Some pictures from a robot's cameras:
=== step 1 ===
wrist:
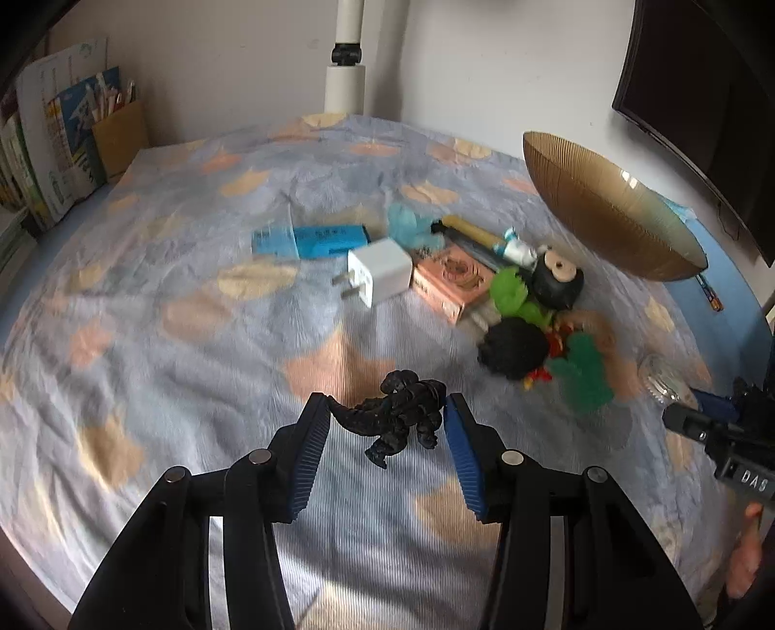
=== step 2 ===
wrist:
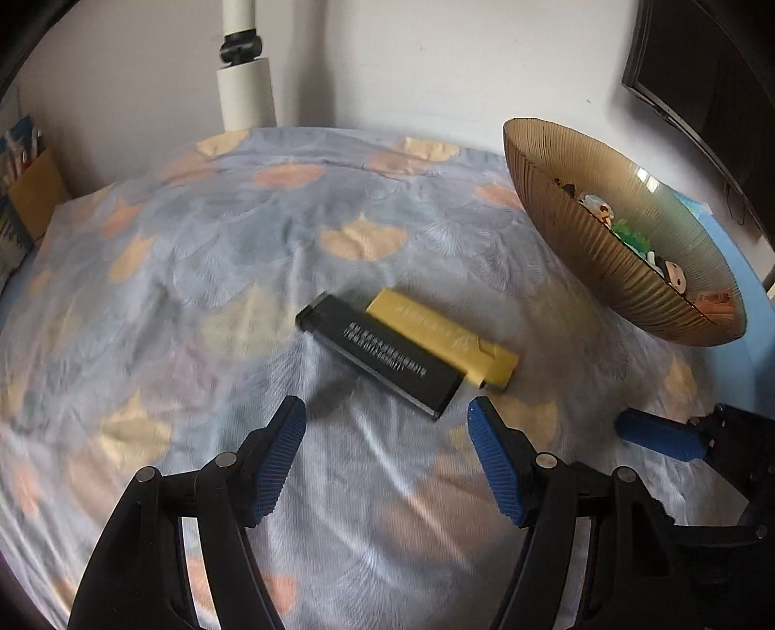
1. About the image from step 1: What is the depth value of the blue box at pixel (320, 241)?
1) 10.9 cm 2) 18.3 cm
2) 18.3 cm
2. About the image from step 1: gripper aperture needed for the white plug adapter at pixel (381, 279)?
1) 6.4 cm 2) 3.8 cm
2) 3.8 cm
